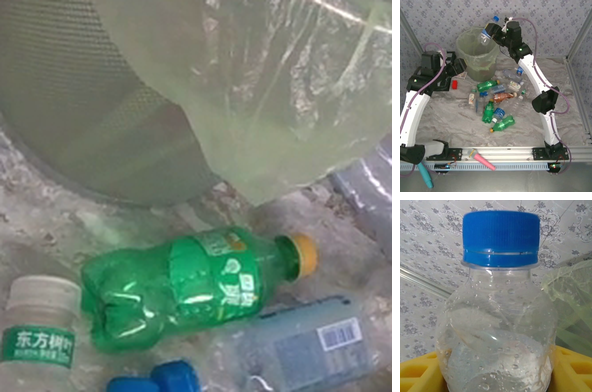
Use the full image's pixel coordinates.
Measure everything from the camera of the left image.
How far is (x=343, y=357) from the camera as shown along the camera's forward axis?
450mm

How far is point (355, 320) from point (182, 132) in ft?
0.648

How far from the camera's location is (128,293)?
0.404 meters

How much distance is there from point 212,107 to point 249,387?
0.769 ft

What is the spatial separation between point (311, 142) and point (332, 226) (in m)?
0.326

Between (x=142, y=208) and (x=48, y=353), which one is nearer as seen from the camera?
(x=48, y=353)

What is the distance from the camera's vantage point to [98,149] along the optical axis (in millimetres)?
398

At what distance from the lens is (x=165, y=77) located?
248 mm

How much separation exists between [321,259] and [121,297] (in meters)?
0.193

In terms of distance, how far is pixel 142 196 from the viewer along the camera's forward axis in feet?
1.495

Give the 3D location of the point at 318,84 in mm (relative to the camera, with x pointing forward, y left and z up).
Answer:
(223, -40, 36)

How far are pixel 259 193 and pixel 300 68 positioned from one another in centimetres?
5.7

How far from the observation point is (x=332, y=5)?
0.709 feet

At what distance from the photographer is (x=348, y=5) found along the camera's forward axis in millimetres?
218

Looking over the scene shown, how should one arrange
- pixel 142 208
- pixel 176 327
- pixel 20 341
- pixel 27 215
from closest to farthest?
1. pixel 20 341
2. pixel 176 327
3. pixel 27 215
4. pixel 142 208

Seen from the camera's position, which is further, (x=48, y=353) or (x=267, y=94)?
(x=48, y=353)

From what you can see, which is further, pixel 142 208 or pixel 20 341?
pixel 142 208

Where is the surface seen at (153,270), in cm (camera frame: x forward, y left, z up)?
(41.6, 2.4, -4.3)

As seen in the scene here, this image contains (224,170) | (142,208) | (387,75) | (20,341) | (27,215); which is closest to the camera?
(387,75)

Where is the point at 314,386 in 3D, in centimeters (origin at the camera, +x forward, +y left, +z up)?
(44.0, -7.5, -11.8)

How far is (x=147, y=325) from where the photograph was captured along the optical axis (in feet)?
1.343

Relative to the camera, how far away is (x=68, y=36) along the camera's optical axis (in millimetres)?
323

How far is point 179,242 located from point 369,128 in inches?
8.59
